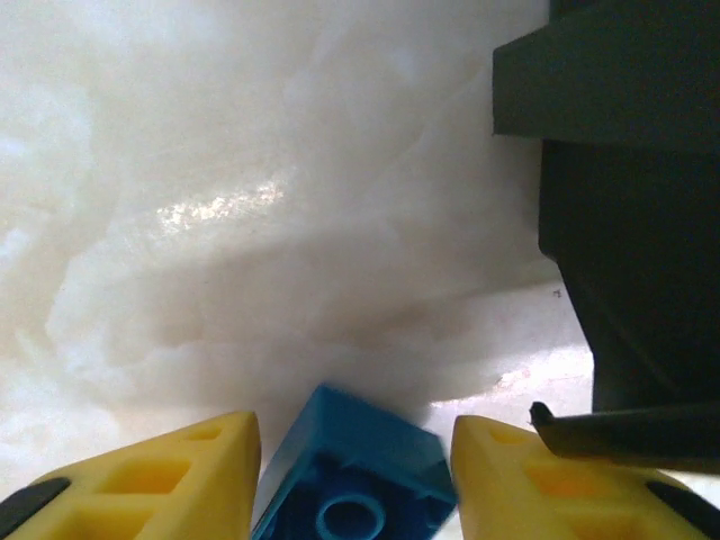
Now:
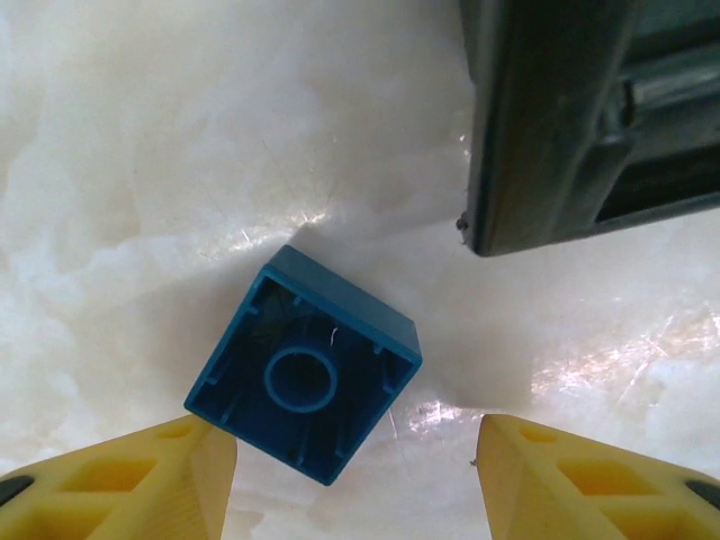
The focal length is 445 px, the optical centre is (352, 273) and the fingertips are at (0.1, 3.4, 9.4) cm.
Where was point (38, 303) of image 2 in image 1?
[84, 390]
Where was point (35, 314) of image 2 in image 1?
[79, 400]
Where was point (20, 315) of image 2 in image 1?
[63, 400]
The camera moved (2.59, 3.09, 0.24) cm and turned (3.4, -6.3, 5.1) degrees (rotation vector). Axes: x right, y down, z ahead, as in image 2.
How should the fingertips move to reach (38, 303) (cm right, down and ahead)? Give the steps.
Same point in image 1: (84, 390)
Lens distortion: small
With the camera's turn undone = (84, 390) rotated by (-3.4, 6.3, -5.1) degrees = (154, 432)
Disparity in y = 432 - 303 = 129 px
Pixels from centre = 432 - 273 = 159 px
Depth = (focal length * move down - pixels from centre * move ahead) / disparity = (445 * 3.09 - 159 * 0.24) / 129 = (1375.05 - 38.16) / 129 = 1336.89 / 129 = 10.4 cm
Right of the camera ≈ -7.5 cm
Down from the camera ≈ 0.7 cm
From the fingertips = (right, down, depth) - fingertips = (-7.5, 0.7, 10.4) - (0.1, 3.4, 9.4) = (-7.6, -2.7, 1.0) cm
Is that point where the fingertips would close? no
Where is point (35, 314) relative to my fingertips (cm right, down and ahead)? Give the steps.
Same point in image 1: (79, 400)
Lens distortion: small
With the camera's turn undone = (79, 400) rotated by (-3.4, 6.3, -5.1) degrees = (150, 442)
Disparity in y = 442 - 314 = 128 px
Pixels from centre = 442 - 273 = 169 px
Depth = (focal length * move down - pixels from centre * move ahead) / disparity = (445 * 3.09 - 169 * 0.24) / 128 = (1375.05 - 40.56) / 128 = 1334.49 / 128 = 10.4 cm
Right of the camera = (x - centre x) * depth / focal length = (35 - 352) * 10.4 / 445 = -7.4 cm
Down from the camera = (y - centre y) * depth / focal length = (314 - 273) * 10.4 / 445 = 1.0 cm
From the fingertips = (right, down, depth) - fingertips = (-7.4, 1.0, 10.4) - (0.1, 3.4, 9.4) = (-7.5, -2.4, 1.0) cm
Is that point where the fingertips would close? no
